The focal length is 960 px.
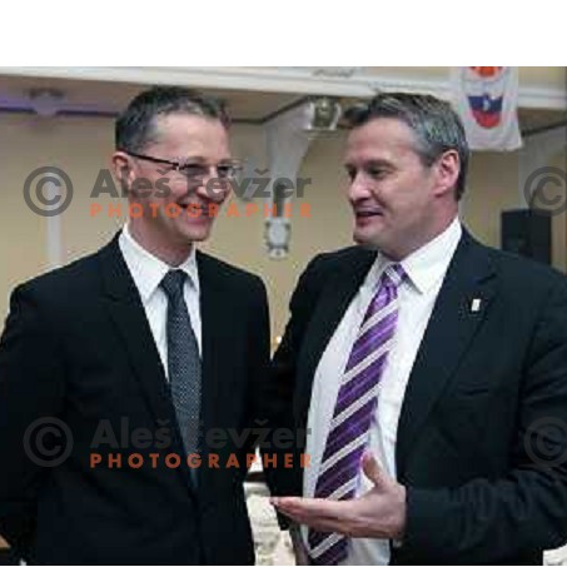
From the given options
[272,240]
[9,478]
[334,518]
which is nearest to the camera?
[334,518]

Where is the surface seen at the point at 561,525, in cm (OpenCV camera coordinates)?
(47, 41, 162)

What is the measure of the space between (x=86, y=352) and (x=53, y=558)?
1.28 feet

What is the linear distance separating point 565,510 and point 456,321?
38 cm

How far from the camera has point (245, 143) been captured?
8.25 m

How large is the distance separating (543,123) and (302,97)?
2.69 m

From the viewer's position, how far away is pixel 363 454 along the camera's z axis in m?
1.75

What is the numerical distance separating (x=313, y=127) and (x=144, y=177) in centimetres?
608

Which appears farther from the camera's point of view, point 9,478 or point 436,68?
point 436,68

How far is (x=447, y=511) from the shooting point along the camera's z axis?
1.57 metres

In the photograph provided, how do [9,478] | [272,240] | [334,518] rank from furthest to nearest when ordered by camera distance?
[272,240]
[9,478]
[334,518]

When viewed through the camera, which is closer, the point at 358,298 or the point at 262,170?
the point at 358,298

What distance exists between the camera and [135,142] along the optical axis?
1843mm

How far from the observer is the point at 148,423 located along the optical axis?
1.73 meters

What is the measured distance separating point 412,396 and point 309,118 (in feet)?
21.1

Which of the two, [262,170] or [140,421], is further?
[262,170]

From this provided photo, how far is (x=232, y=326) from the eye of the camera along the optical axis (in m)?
1.90

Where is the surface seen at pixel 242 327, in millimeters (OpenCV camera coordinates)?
(-83, 88, 1917)

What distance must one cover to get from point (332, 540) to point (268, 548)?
57 cm

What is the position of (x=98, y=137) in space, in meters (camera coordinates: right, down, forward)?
(-1.61, -1.27, 8.36)

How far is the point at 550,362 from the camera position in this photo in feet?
5.42

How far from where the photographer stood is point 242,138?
829 cm

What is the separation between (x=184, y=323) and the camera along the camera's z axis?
6.05 ft
